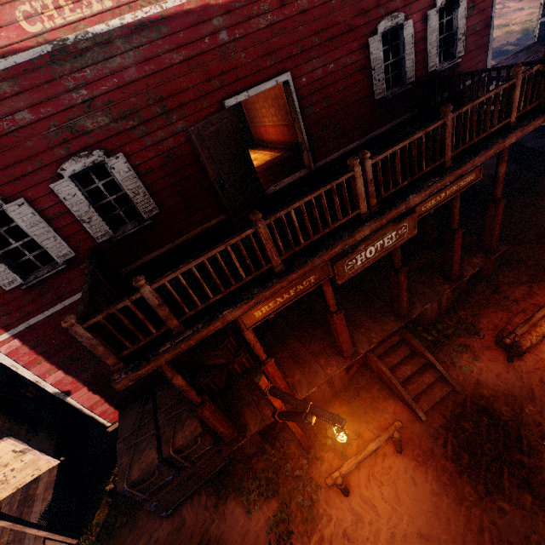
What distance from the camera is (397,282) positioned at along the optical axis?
6.97 metres

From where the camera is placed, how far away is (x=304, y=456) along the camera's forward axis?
6715 mm

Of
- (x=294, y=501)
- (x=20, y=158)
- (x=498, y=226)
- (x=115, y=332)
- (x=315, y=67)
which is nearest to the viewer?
(x=115, y=332)

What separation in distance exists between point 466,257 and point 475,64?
20.1 ft

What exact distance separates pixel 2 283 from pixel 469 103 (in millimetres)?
9799

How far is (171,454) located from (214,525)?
79.1 inches

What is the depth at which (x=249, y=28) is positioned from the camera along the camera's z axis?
566 centimetres

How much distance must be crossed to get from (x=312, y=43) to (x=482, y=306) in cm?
852

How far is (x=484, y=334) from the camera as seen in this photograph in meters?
7.55

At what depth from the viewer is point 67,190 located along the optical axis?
17.8ft

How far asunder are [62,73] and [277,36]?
4.29 meters

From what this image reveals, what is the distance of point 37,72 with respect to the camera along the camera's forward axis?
4.63 m

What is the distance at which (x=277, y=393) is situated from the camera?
491 cm

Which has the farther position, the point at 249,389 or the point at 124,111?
the point at 249,389

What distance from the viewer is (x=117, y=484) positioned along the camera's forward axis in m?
5.97

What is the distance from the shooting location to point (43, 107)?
4.84 meters

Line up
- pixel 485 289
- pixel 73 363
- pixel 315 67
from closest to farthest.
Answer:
pixel 315 67, pixel 73 363, pixel 485 289

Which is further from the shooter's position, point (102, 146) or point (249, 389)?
point (249, 389)

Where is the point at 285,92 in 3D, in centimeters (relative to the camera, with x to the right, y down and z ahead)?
(32, -438, 663)

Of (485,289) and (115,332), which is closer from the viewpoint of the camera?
(115,332)

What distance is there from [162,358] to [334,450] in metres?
5.04

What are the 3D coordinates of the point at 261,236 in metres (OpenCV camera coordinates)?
(-0.18, -0.56, 4.22)

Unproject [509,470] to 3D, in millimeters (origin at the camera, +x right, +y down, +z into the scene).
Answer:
(4678, 3905, 5375)
